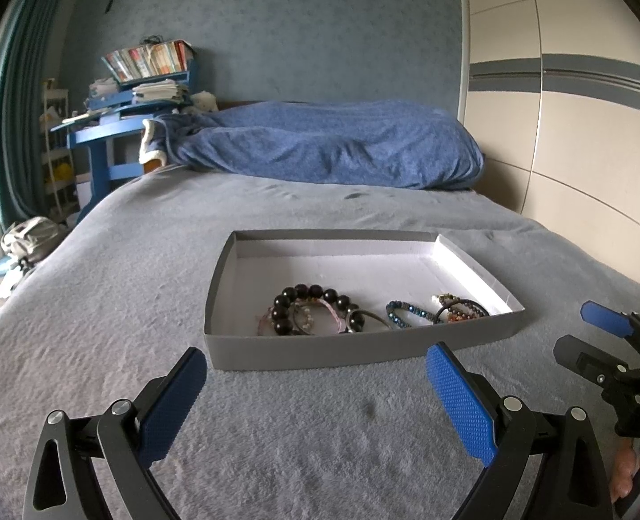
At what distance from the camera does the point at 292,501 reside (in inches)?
3.95

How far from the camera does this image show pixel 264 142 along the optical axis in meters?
0.959

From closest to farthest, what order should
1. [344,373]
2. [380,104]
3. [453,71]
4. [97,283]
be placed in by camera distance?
[344,373] → [97,283] → [380,104] → [453,71]

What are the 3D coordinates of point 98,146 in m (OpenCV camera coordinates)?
(-1.457, -0.776, 1.251)

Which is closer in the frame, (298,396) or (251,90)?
(298,396)

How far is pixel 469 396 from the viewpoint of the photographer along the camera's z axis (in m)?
0.070

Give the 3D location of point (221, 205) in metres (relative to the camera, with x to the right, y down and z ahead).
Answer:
(-0.211, -0.118, 0.556)

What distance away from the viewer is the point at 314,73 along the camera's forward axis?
1.488 meters

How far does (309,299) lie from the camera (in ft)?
0.849

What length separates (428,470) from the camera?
0.380 feet

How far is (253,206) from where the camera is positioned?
56.1cm

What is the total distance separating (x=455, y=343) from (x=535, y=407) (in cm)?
9.7

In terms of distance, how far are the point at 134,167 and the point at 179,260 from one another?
158.2 cm

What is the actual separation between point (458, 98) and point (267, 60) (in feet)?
4.700

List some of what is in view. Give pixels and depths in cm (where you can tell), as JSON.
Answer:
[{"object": "blue bead bracelet", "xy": [406, 314]}, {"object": "blue desk", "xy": [104, 138], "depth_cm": 108.9}, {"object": "shallow grey box", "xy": [317, 354], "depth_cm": 18.3}, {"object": "crumpled blue blanket", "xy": [331, 149], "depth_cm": 96.8}, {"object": "pink bracelet", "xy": [333, 316]}, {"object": "black bead bracelet", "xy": [313, 296]}]

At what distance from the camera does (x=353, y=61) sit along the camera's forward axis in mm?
1479

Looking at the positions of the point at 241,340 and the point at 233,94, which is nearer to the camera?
the point at 241,340

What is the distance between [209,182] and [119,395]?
29.44 inches
